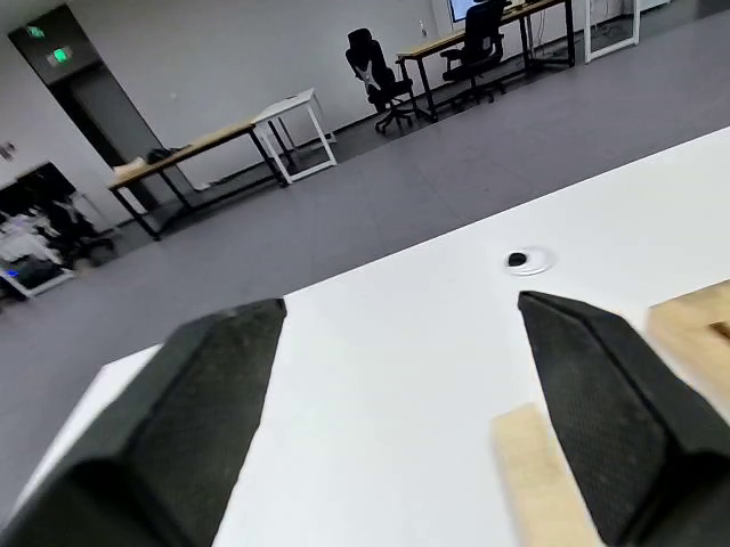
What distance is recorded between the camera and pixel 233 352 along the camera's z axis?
0.07m

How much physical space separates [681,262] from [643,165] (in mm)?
224

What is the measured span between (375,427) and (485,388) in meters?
0.11

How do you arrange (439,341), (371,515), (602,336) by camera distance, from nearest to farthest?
(602,336)
(371,515)
(439,341)

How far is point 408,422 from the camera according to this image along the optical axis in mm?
313

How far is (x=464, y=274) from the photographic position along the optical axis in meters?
0.45

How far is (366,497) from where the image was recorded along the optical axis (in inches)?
10.83

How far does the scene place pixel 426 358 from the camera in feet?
1.19

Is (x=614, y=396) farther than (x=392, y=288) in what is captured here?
No

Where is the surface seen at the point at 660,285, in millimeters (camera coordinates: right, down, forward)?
(272, -6, 332)

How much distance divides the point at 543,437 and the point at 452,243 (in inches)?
12.21

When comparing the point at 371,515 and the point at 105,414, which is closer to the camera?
the point at 105,414

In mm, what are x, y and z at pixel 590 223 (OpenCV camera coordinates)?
(268, -85, 437)

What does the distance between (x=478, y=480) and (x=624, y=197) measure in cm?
41.2

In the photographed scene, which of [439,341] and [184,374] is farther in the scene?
[439,341]

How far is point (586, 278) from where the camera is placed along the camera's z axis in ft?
1.22

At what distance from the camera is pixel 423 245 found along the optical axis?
53.3 cm

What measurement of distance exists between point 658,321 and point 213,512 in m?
0.36

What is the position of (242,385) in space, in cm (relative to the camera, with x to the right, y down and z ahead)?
(-3.0, 2.1, 7.5)

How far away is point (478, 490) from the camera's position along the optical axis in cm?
24.9

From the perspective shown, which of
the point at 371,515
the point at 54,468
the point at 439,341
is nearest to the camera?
the point at 54,468

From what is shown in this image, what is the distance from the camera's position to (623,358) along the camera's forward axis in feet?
0.20
